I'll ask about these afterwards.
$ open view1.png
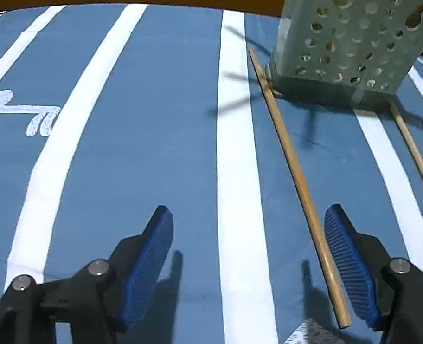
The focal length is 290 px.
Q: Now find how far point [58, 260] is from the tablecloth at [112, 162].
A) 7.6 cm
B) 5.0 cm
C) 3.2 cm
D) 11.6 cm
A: A)
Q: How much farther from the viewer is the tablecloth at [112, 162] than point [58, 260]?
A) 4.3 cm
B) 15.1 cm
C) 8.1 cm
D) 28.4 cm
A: A)
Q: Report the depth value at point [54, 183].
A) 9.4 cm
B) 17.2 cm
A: B)
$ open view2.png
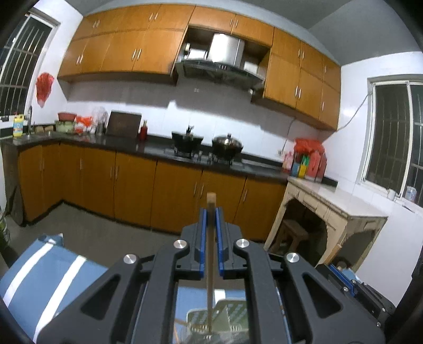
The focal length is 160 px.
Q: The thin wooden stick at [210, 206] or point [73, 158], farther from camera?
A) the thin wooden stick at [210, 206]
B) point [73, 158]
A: B)
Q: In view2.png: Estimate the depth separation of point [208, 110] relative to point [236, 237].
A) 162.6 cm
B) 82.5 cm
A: A)
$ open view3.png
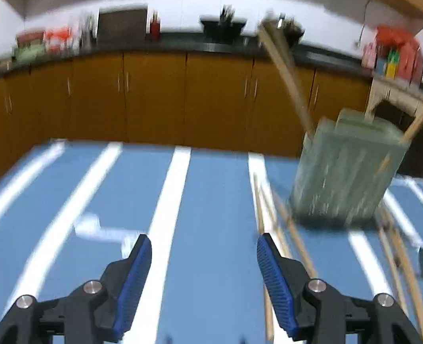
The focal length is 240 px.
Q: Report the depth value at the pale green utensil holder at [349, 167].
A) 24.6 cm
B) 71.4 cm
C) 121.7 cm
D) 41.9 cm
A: A)
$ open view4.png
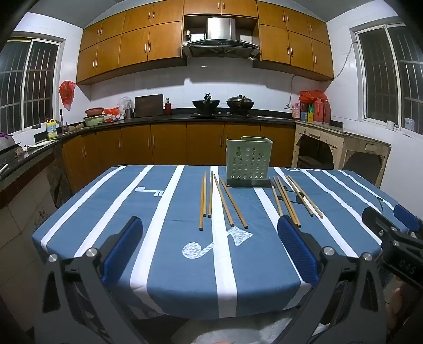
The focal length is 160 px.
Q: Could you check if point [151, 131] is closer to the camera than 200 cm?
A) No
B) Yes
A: B)
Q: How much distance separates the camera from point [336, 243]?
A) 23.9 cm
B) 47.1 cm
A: A)
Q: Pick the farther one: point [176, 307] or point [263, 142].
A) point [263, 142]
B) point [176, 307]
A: A)
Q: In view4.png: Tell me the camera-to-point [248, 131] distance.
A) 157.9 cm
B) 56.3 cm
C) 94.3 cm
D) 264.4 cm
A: A)
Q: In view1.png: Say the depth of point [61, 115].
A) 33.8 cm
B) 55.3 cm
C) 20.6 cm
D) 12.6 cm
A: C)
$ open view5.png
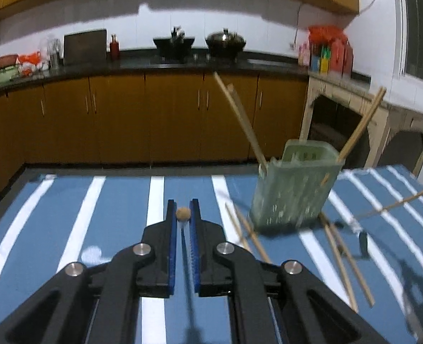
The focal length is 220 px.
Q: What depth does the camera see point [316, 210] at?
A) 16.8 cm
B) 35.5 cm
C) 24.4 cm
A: B)
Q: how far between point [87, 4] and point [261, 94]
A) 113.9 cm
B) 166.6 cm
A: B)
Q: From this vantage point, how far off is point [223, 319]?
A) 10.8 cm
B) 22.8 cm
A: B)
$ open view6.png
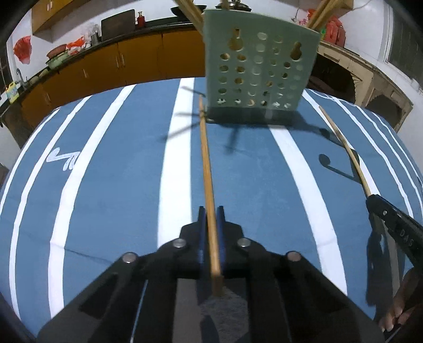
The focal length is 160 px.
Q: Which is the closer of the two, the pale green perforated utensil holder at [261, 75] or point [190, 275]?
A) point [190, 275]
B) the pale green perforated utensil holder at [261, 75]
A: A)
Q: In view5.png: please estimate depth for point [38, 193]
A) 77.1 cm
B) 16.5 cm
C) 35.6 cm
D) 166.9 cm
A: C)
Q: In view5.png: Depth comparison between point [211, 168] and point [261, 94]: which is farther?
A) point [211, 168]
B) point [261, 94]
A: A)
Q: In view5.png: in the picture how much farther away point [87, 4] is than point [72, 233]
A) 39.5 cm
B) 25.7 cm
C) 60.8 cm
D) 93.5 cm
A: D)
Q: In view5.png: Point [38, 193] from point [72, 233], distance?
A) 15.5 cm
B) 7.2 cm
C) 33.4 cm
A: A)
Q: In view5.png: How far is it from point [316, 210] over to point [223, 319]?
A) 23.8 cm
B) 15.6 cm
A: A)
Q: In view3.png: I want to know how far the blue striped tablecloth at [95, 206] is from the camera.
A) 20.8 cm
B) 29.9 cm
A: B)
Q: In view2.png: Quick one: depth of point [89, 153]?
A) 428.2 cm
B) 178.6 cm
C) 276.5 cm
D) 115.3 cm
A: D)
